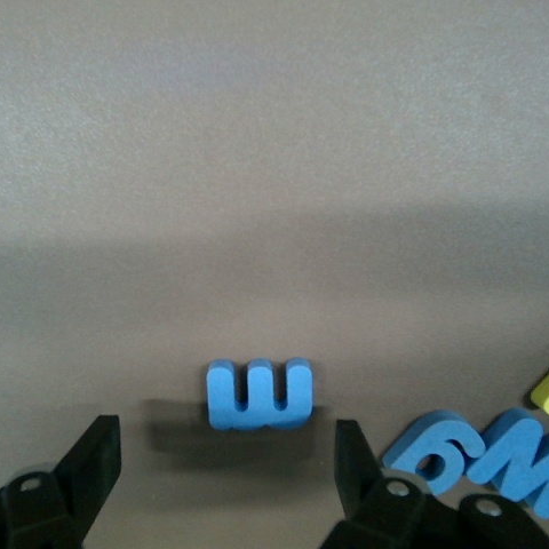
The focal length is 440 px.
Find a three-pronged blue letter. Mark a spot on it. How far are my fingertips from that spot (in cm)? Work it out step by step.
Where the fingertips would meet: at (227, 447), depth ≈ 16.4 cm
Three-pronged blue letter: at (260, 395), depth ≈ 15.5 cm
Ahead = object depth − fingertip depth = 15.5 − 16.4 = -0.9 cm
Right of the fingertips ≈ 1.2 cm
Down from the fingertips ≈ -2.2 cm
Total distance = √(ahead² + right² + down²) = √((-0.9)² + 1.2² + (-2.2)²) = 2.7 cm
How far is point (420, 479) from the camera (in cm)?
16.3
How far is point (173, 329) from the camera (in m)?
0.16
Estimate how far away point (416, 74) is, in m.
0.14
